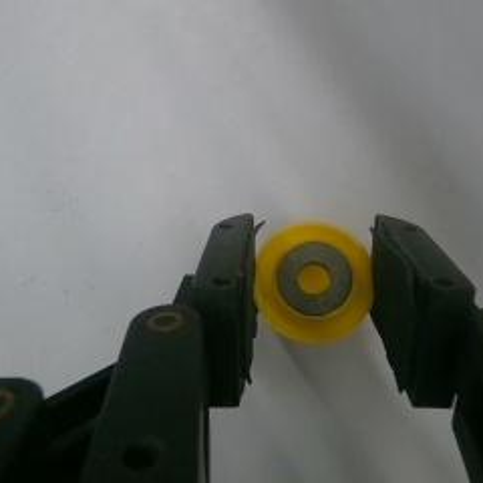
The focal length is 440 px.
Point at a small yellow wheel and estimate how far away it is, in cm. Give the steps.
Position in the image: (312, 290)
Edge pixels: (313, 222), (313, 341)
Span in the image = 341 - 222 = 119 px
Real span ≈ 2.5 cm
Distance = focal length × real span / span in the image = 440 × 2.5 / 119 = 9.2 cm
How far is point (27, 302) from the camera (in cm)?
12.9
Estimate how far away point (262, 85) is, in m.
0.140
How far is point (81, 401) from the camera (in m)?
0.065
